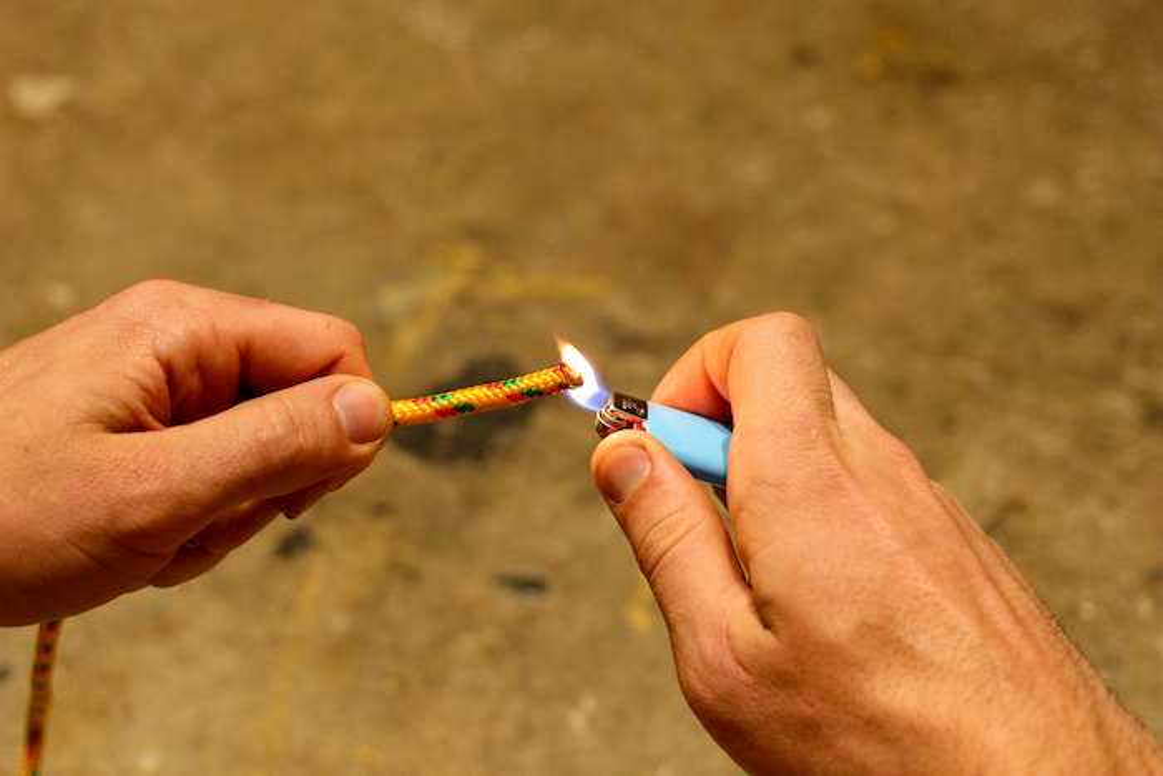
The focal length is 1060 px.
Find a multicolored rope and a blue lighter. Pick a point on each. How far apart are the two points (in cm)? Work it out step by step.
Multicolored rope: pixel (485, 396), depth: about 30.7 cm
Blue lighter: pixel (672, 434), depth: about 28.6 cm
Offset in the image plane: about 5.3 cm
Depth offset = 30.7 - 28.6 = 2.1 cm
Total distance = sqrt(offset in the image plane^2 + depth offset^2) = sqrt(5.3^2 + 2.1^2) = 5.7 cm
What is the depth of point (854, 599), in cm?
24.6
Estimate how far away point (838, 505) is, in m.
0.257
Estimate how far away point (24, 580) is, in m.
0.271
